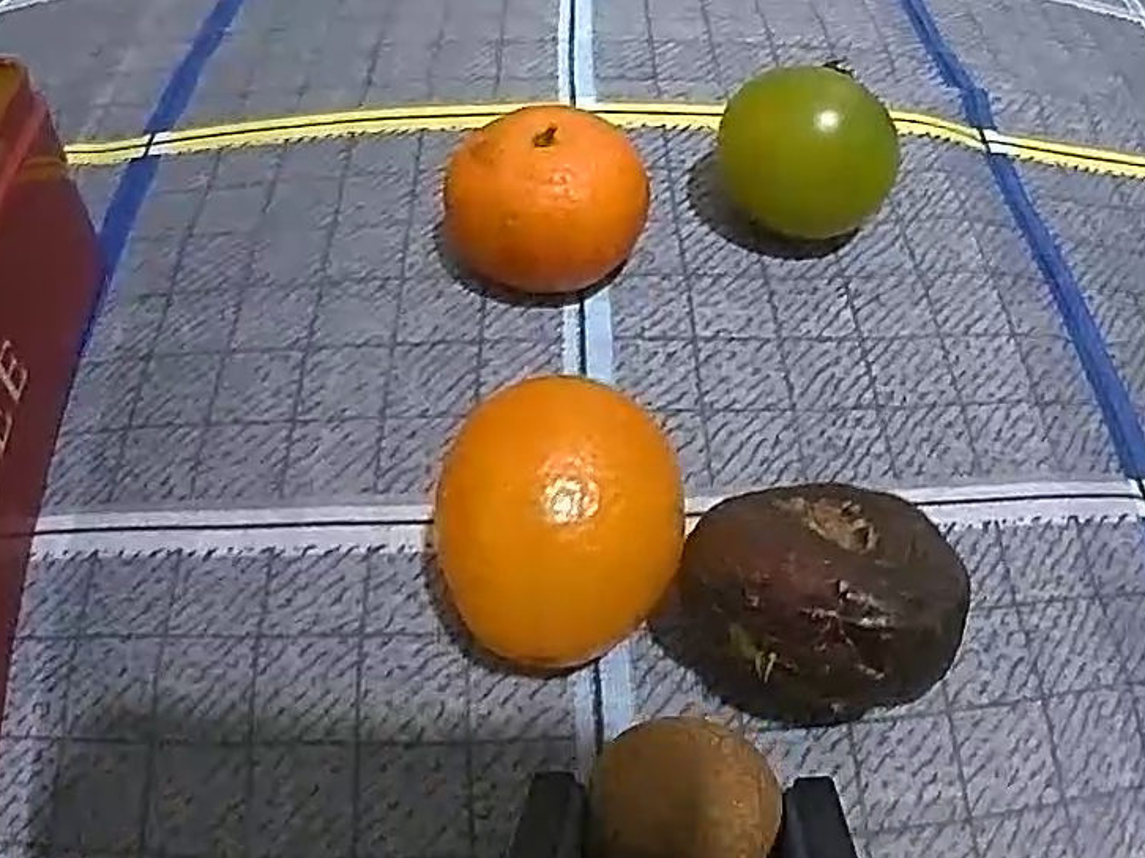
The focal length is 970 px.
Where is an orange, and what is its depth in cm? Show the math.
Position in the image: (555, 525)
Edges: (557, 376), (557, 669)
Apparent size = 669 - 376 = 293 px
Real size ~ 3.8 cm
Distance from the camera = focal length * real size / apparent size = 970 * 3.8 / 293 = 12.6 cm
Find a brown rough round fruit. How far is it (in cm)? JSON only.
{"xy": [686, 795], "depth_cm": 11.0}
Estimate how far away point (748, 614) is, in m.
0.123
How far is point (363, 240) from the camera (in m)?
0.182
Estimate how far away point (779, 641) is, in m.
0.122
